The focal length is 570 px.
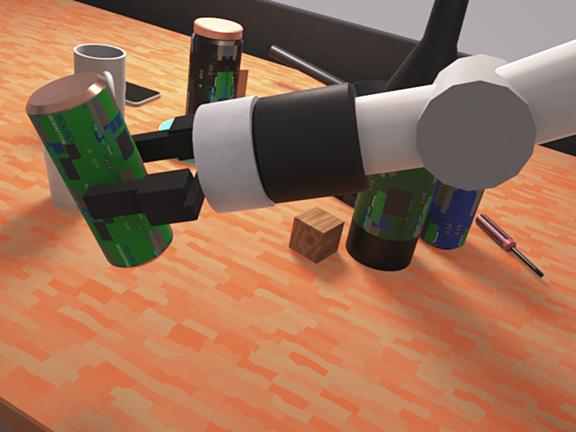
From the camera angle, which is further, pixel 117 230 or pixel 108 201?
pixel 117 230

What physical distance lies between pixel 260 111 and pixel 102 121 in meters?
0.099

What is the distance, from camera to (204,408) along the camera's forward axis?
41.9 cm

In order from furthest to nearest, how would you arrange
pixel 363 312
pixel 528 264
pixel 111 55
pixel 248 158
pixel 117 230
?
1. pixel 111 55
2. pixel 528 264
3. pixel 363 312
4. pixel 117 230
5. pixel 248 158

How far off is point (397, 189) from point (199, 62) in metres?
0.398

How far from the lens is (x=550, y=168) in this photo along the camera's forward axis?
956 millimetres

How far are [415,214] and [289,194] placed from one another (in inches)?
10.26

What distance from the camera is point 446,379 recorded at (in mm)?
486

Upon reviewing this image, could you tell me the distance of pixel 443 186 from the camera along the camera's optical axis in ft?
2.078

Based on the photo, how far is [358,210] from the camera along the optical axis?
60.6 centimetres

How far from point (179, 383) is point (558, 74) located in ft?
1.090

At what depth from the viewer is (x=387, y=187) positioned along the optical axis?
22.29 inches

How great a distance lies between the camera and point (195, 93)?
0.842m

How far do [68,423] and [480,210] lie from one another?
0.586m

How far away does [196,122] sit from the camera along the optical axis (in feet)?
1.150

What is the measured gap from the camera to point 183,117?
414 millimetres

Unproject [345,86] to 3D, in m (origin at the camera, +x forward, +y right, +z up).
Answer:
(0.344, 0.035, 0.079)

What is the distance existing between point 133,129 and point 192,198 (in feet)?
1.718

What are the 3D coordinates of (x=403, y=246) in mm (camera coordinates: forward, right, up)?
(600, 122, -32)

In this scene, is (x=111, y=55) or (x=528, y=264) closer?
(x=528, y=264)

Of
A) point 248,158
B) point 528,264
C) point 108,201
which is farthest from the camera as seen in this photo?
point 528,264

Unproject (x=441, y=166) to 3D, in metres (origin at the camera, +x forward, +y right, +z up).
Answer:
(0.331, 0.089, 0.029)
